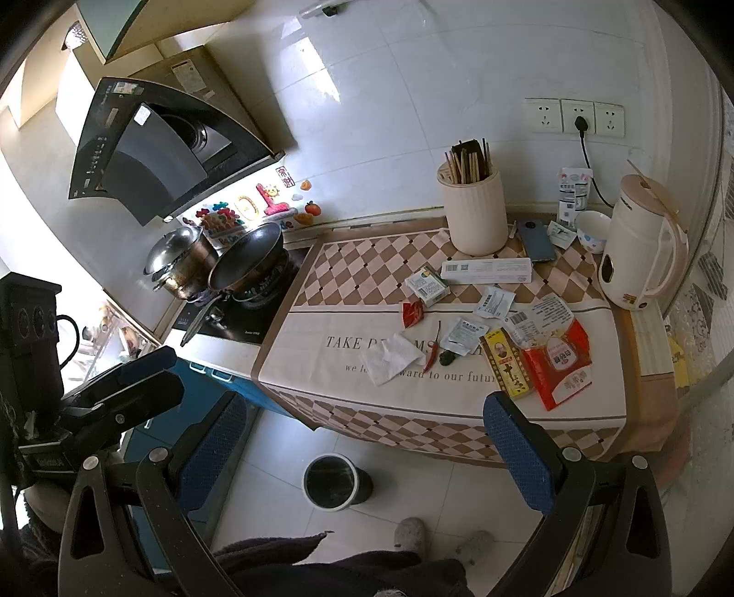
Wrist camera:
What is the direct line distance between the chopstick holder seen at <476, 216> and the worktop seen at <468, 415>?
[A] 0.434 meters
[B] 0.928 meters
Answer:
A
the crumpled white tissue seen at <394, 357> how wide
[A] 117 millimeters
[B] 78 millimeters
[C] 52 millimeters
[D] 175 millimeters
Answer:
A
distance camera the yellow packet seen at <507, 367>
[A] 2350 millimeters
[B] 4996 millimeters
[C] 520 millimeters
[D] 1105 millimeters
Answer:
C
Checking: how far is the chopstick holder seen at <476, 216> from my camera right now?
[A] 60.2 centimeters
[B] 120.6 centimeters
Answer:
A
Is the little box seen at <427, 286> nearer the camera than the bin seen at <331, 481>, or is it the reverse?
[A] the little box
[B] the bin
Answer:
A
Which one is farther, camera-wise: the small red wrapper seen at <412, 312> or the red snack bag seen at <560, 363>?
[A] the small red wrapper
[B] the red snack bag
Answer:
A
